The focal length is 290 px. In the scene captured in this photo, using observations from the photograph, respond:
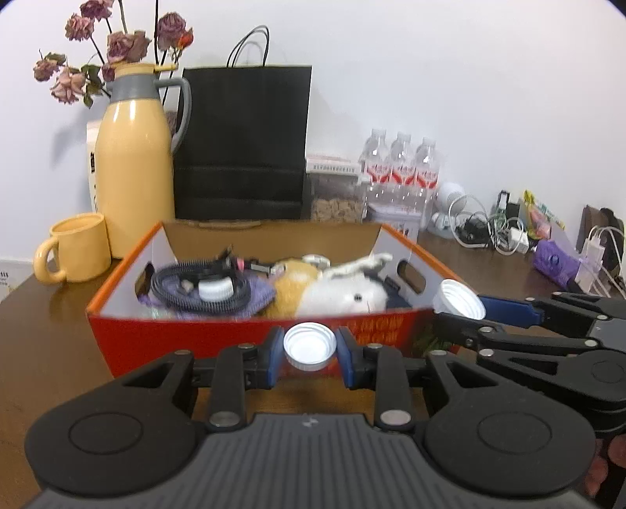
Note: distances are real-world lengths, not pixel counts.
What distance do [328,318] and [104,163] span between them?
0.40 metres

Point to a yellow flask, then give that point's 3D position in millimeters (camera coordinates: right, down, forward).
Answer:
[135, 165], at (-260, -143, 359)

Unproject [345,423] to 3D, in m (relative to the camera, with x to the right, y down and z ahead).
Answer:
(0.008, 0.036, 0.058)

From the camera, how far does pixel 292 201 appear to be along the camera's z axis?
54.2cm

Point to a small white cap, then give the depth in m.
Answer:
[310,347], 0.131 m

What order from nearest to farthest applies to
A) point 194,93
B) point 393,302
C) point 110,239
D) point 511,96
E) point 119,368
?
point 119,368
point 393,302
point 110,239
point 194,93
point 511,96

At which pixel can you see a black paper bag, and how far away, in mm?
[243, 145], 500 mm

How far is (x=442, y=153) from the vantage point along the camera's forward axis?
0.64m

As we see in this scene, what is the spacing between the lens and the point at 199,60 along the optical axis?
0.50 m

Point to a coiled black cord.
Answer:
[196, 290]

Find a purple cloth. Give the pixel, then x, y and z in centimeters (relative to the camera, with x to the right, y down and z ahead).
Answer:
[258, 298], at (-4.4, 3.0, 24.0)

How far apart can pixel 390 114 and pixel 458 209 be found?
279 millimetres

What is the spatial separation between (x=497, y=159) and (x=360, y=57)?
45.6cm

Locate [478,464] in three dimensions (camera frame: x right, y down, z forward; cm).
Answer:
(3.2, 3.9, 3.9)

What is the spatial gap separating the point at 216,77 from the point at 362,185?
0.35m

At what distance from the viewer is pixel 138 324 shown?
0.558 ft

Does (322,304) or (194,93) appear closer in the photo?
(322,304)

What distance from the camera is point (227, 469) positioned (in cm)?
4.3

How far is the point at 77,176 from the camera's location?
0.57m

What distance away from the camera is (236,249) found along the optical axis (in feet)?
1.31

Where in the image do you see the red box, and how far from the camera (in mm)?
[243, 333], 189 mm

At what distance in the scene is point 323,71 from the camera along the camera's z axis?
1.785ft

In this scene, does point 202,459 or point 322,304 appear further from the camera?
point 322,304
